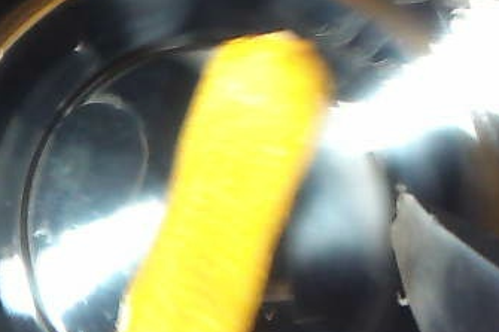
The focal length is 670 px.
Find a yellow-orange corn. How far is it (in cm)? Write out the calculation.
Position in the image: (265, 88)
Edge pixels: (162, 221), (271, 258)
Apparent span = sqrt((271 - 162)^2 + (258 - 221)^2) = 115 px
Actual span ≈ 3.3 cm
Depth = focal length * actual span / apparent span = 670 * 3.3 / 115 = 19.2 cm
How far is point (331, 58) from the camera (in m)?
0.25
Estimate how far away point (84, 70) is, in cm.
26.1
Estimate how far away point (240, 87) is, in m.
0.20
